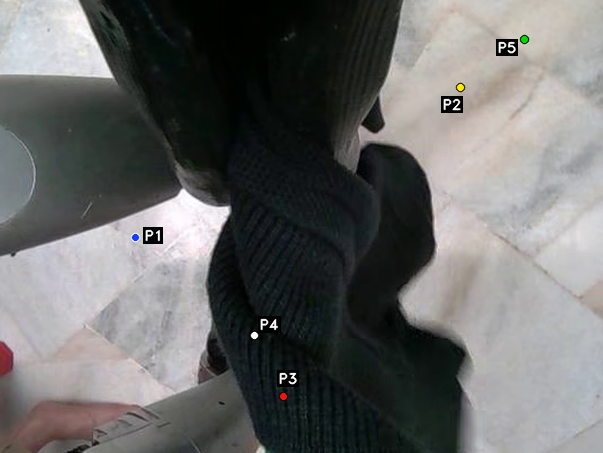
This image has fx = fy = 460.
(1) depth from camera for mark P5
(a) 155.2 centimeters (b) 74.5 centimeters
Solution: b
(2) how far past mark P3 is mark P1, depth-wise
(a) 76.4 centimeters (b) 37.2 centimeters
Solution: a
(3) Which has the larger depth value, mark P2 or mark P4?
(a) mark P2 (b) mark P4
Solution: a
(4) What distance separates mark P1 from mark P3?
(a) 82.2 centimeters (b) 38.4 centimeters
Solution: a
